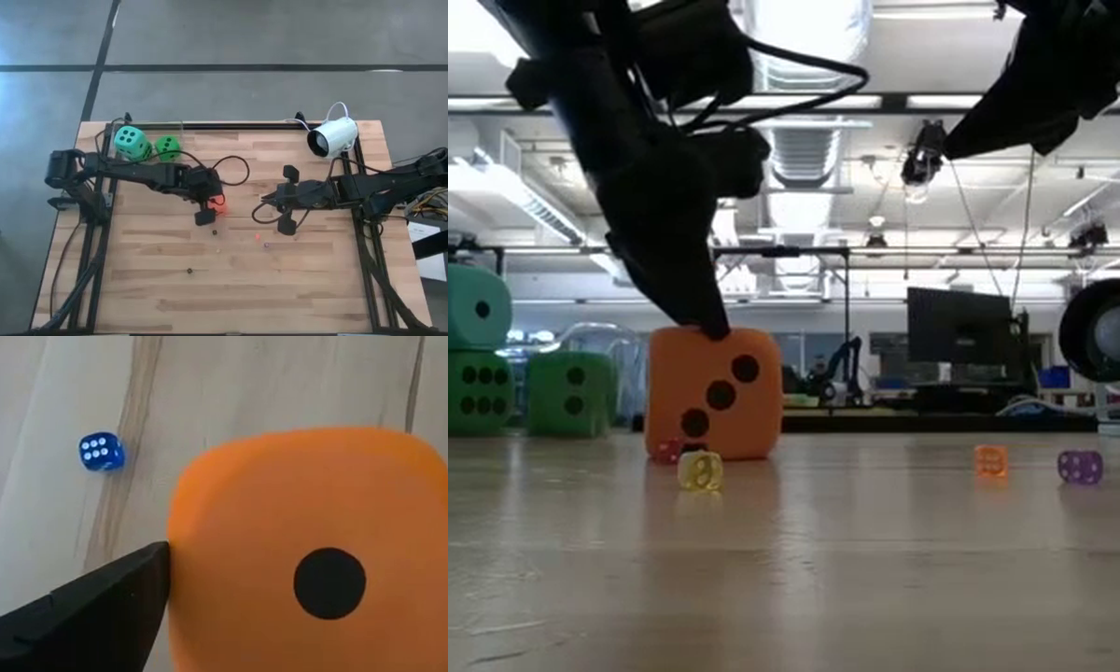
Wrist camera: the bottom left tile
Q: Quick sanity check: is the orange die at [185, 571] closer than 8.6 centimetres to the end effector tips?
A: yes
